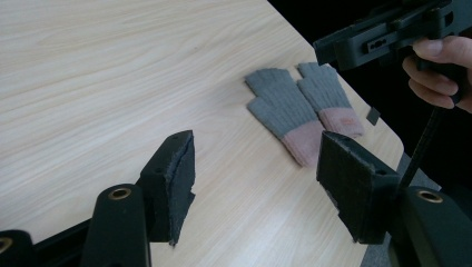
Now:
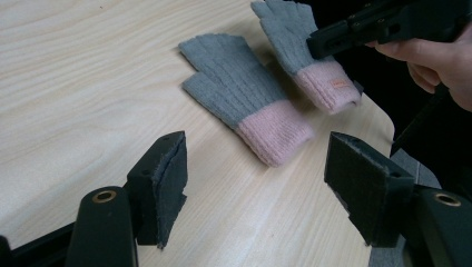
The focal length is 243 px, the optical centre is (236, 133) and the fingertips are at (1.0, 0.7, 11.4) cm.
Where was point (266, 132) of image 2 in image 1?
[303, 142]
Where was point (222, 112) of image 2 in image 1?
[273, 127]
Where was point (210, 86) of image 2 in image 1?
[266, 107]
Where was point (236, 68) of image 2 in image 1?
[283, 95]
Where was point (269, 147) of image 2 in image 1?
[304, 153]
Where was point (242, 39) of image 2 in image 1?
[287, 72]
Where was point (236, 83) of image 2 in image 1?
[283, 106]
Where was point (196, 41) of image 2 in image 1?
[256, 74]
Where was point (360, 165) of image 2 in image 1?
[348, 163]
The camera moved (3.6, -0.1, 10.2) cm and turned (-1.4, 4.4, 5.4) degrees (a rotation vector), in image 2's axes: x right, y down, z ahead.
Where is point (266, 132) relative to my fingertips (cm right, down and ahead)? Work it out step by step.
Same point in image 1: (303, 142)
Lens distortion: small
Corrected for the turn = (303, 142) rotated by (1.4, -4.4, -5.4) degrees = (284, 131)
Disparity in x = 284 - 266 = 18 px
Pixels from centre = 284 - 236 = 48 px
Depth = (focal length × move right - pixels from centre × move ahead) / disparity = (243 × 3.6 - 48 × 10.2) / 18 = (874.8 - 489.6) / 18 = 385.2 / 18 = 21.4 cm
Right of the camera = (x - centre x) × depth / focal length = (266 - 236) × 21.4 / 243 = 2.6 cm
Down from the camera = (y - centre y) × depth / focal length = (132 - 133) × 21.4 / 243 = -0.1 cm
From the fingertips = (right, down, depth) - fingertips = (2.6, -0.1, 21.4) - (1.0, 0.7, 11.4) = (1.6, -0.8, 10.0) cm
Between the fingers? no
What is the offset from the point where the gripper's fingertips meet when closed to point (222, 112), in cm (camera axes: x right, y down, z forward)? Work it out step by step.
Same point in image 1: (273, 127)
Lens distortion: small
Corrected for the turn = (273, 127) rotated by (1.4, -4.4, -5.4) degrees = (253, 119)
Disparity in x = 253 - 222 = 31 px
Pixels from centre = 253 - 236 = 17 px
Depth = (focal length × move right - pixels from centre × move ahead) / disparity = (243 × 3.6 - 17 × 10.2) / 31 = (874.8 - 173.4) / 31 = 701.4 / 31 = 22.6 cm
Right of the camera = (x - centre x) × depth / focal length = (222 - 236) × 22.6 / 243 = -1.3 cm
Down from the camera = (y - centre y) × depth / focal length = (112 - 133) × 22.6 / 243 = -2.0 cm
From the fingertips = (right, down, depth) - fingertips = (-1.3, -2.0, 22.6) - (1.0, 0.7, 11.4) = (-2.3, -2.7, 11.2) cm
Between the fingers? no
